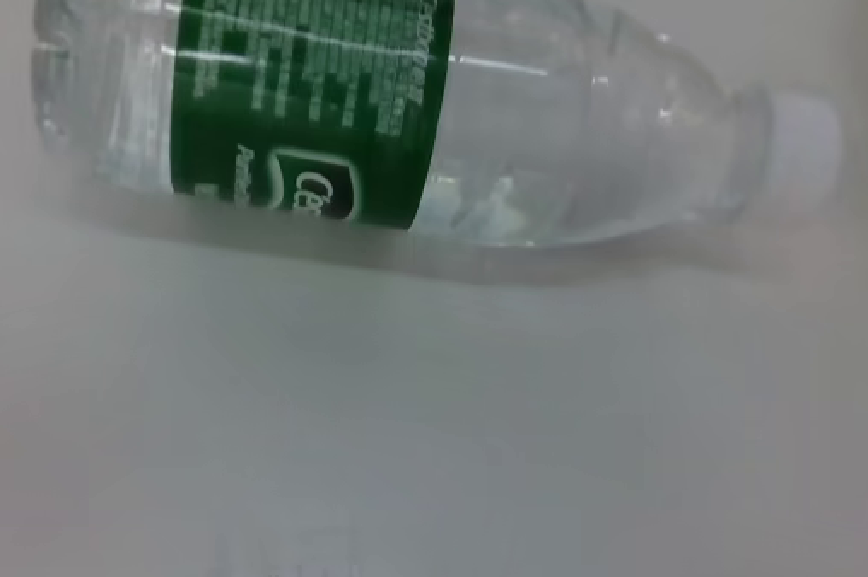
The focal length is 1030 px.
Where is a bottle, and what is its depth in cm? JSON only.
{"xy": [479, 104], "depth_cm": 21.7}
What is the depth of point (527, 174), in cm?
22.6
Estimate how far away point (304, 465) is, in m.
0.227
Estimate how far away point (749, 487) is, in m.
0.246
